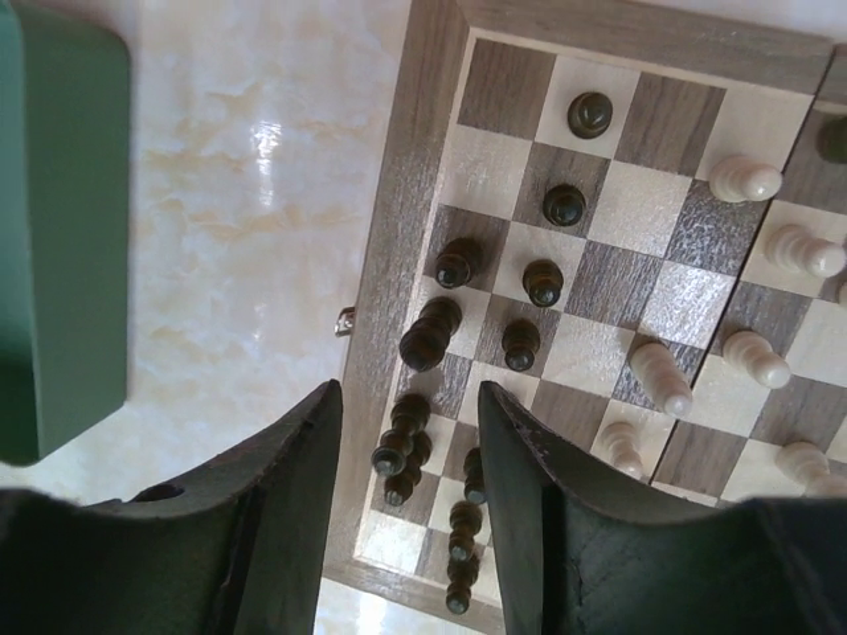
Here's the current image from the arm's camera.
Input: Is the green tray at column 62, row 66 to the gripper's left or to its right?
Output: Left.
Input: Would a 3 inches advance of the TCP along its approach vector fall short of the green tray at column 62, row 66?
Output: Yes.
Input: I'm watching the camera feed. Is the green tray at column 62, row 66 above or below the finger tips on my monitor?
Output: Above.
